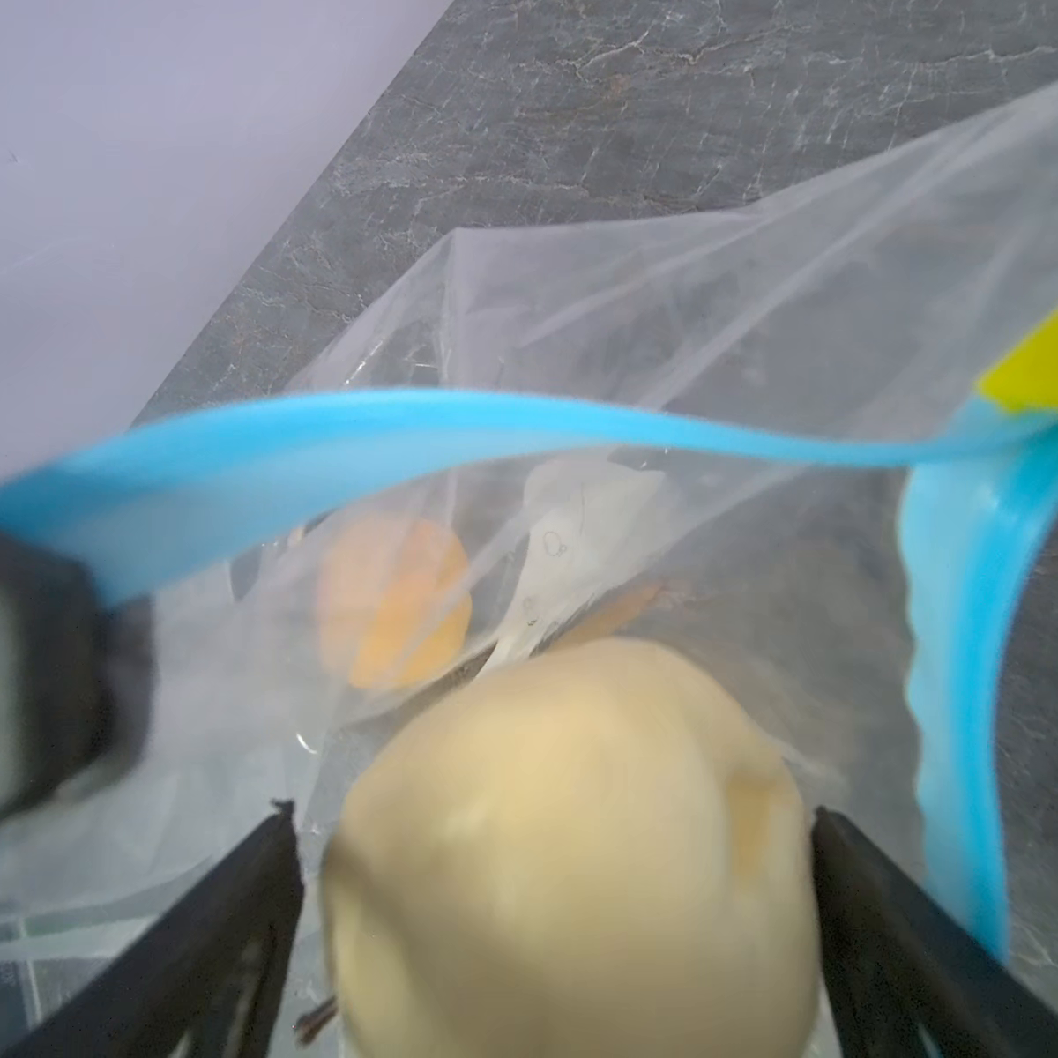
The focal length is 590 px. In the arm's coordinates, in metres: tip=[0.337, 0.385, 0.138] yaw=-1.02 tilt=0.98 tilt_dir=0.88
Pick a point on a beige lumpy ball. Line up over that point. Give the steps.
Beige lumpy ball: at (569, 883)
Spot straight below the gripper: (546, 847)
Gap right in the image ≈ 0.011 m
Gap up in the image ≈ -0.002 m
Image right, in the arm's axes = (cos(yaw), sin(yaw)) = (cos(-1.02), sin(-1.02)) = (0.523, -0.852)
Image up, in the arm's axes = (-sin(yaw), cos(yaw)) = (0.852, 0.523)
Move = gap right · image right + gap up · image up = 0.011 · (0.523, -0.852) + (-0.002) · (0.852, 0.523) = (0.004, -0.010) m
Goal = tip + move = (0.337, 0.385) + (0.004, -0.010) = (0.341, 0.375) m
Distance to move = √(0.004² + (-0.010)²) = 0.011 m
Lined up to begin with (within 0.02 m)? 0.011 < 0.02, so yes
